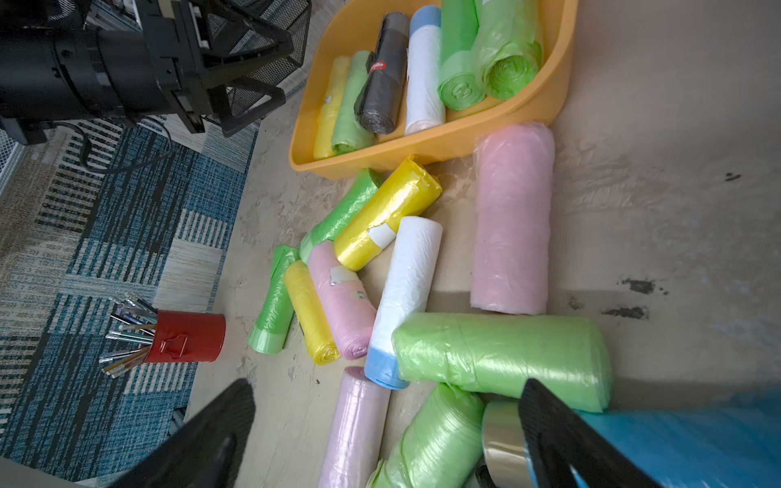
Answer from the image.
For reaching the pink roll near column 516, row 151, does the green roll near column 481, row 353 go up or down in the picture?

Up.

Does the pink roll near column 516, row 151 have to move left or right to be centred horizontally in the picture?

Left.

